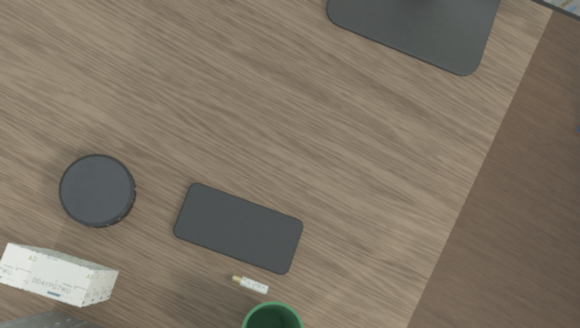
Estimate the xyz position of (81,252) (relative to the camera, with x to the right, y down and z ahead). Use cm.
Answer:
(-24.7, 10.5, 76.2)

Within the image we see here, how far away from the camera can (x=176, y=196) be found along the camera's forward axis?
78.8 centimetres

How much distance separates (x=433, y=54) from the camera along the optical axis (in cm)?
85.4

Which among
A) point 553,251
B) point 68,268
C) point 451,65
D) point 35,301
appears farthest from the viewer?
point 553,251

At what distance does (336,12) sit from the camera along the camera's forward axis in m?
0.84

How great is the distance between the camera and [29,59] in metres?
0.79

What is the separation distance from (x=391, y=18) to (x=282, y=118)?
20.0 cm

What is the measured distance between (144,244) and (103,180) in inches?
3.63

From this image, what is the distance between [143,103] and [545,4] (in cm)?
50.4

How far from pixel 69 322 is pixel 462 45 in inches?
23.42

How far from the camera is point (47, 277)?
58.0 cm

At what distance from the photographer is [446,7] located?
0.87 meters

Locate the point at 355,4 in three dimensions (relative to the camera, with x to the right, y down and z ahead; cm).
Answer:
(8.6, -21.0, 85.1)

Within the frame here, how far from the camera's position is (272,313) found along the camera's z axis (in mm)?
776

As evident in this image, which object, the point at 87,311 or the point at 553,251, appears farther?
the point at 553,251

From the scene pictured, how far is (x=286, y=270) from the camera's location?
782 millimetres

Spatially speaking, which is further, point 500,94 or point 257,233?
point 500,94
